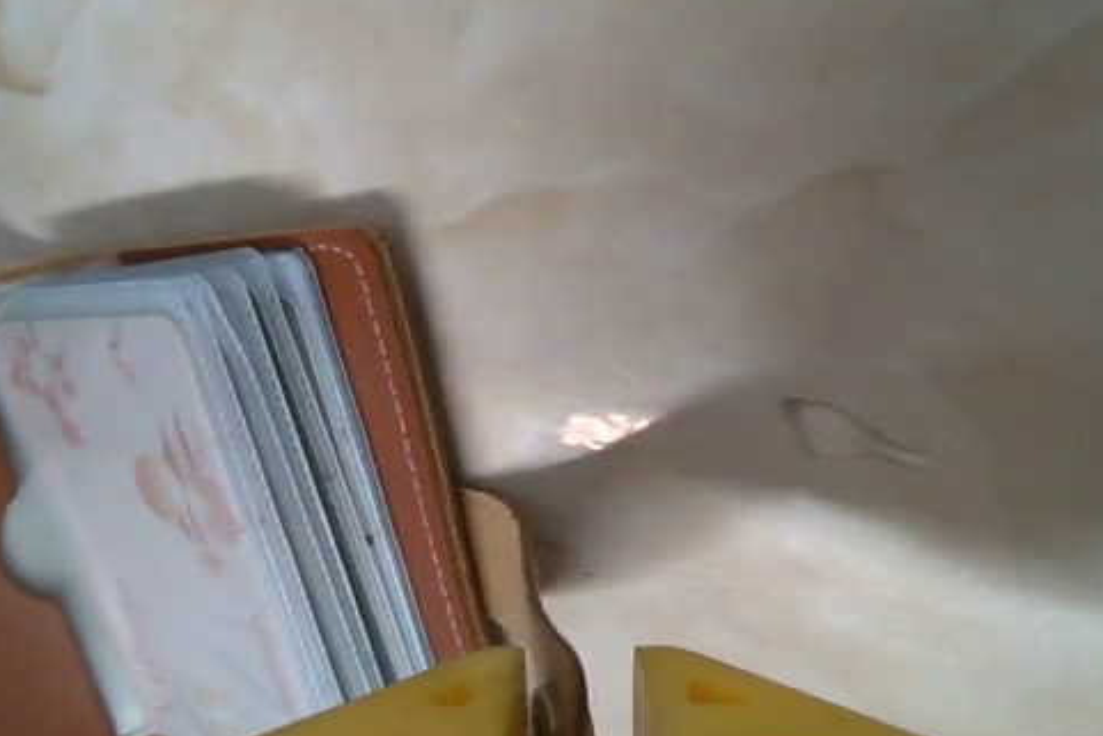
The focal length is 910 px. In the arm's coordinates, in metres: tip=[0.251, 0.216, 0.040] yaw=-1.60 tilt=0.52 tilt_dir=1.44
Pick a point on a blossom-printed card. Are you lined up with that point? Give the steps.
Blossom-printed card: at (113, 420)
Where the gripper would land: (698, 538)
Gap right in the picture ~ -0.089 m
Gap up in the picture ~ 0.003 m
Picture right, in the arm's axes = (cos(yaw), sin(yaw)) = (cos(-1.60), sin(-1.60)) = (-0.029, -1.000)
Picture up, in the arm's axes = (-sin(yaw), cos(yaw)) = (1.000, -0.029)
Move = gap right * picture right + gap up * picture up = -0.089 * (-0.029, -1.000) + 0.003 * (1.000, -0.029) = (0.006, 0.089) m
Goal = tip + move = (0.251, 0.216) + (0.006, 0.089) = (0.257, 0.305) m
Length of the move = sqrt(0.006**2 + 0.089**2) = 0.089 m
Lined up (within 0.02 m)? 0.089 >= 0.02, so no
